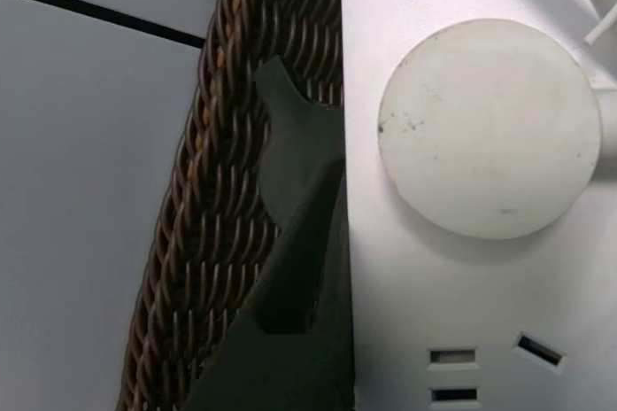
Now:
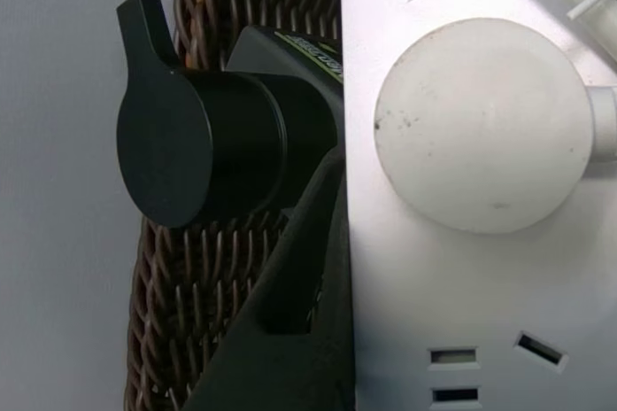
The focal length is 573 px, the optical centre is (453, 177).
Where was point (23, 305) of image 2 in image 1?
[36, 323]
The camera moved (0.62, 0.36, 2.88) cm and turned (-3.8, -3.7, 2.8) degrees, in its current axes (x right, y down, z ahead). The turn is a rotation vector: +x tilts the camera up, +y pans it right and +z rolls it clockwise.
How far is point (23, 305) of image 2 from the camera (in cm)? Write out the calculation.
In image 1: (36, 323)
Lens distortion: too large to triangulate
Depth ≈ 17.3 cm
